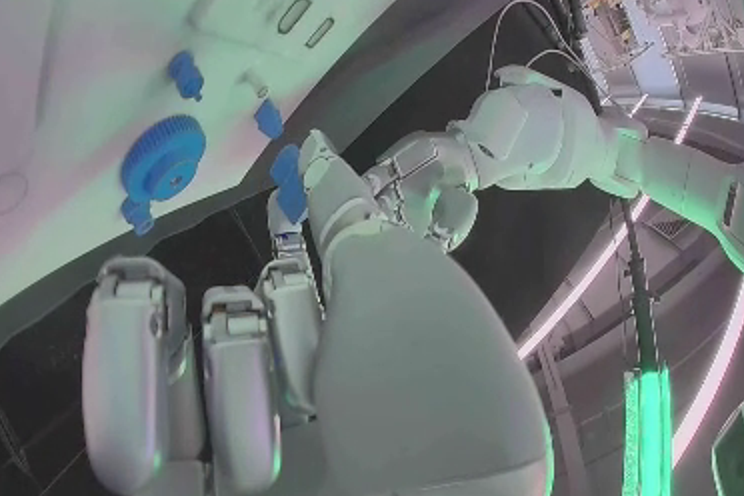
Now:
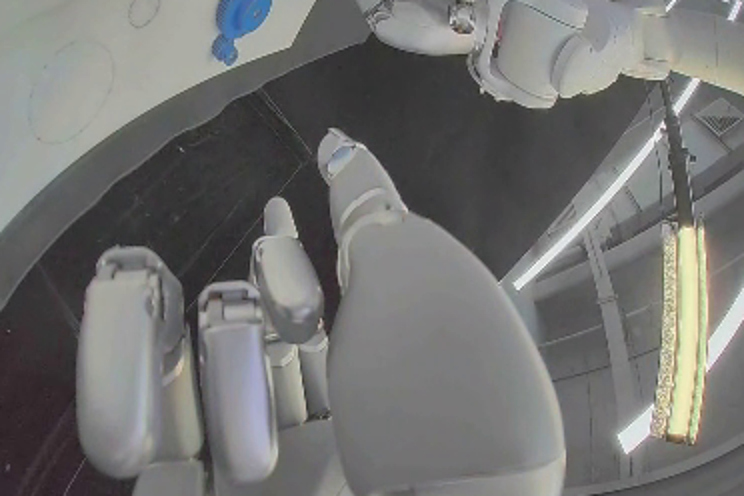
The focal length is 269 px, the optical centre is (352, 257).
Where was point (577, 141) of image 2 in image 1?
[535, 268]
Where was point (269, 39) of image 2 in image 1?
[206, 182]
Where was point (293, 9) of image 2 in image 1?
[238, 150]
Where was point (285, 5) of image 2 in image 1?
[226, 148]
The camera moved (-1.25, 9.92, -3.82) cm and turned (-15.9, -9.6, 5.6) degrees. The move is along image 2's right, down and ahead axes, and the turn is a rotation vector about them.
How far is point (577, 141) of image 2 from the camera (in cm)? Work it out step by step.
Same point in image 1: (535, 268)
Lens distortion: too large to triangulate
Estimated depth ≈ 95.0 cm
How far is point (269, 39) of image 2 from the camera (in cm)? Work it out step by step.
Same point in image 1: (206, 182)
Lens distortion: too large to triangulate
Estimated depth ≈ 28.2 cm
